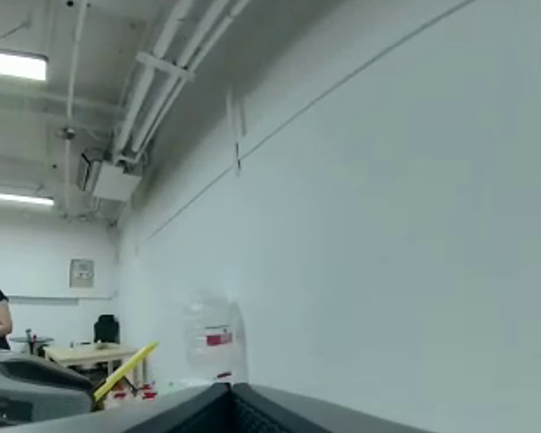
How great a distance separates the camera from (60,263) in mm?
4014

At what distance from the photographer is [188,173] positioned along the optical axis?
7.313 ft

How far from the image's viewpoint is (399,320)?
2.426 ft

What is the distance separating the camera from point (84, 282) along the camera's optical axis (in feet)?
13.960

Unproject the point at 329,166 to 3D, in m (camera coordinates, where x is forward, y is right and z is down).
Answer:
(1.067, 0.239, -0.205)

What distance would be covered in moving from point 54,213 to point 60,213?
14.6cm

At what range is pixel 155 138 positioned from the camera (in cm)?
319.7

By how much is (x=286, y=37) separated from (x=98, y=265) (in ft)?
16.797

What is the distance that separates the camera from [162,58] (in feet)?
4.718

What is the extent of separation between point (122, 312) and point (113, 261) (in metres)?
1.290

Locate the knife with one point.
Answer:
(127, 371)

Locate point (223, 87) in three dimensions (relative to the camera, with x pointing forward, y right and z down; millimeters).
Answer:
(1957, -342, -1006)

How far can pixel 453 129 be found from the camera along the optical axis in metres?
0.714

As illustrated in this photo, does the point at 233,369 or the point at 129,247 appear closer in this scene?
the point at 233,369

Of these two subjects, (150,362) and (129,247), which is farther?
(129,247)

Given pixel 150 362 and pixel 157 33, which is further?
pixel 150 362

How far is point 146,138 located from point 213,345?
6.113 feet

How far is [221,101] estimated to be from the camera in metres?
1.934
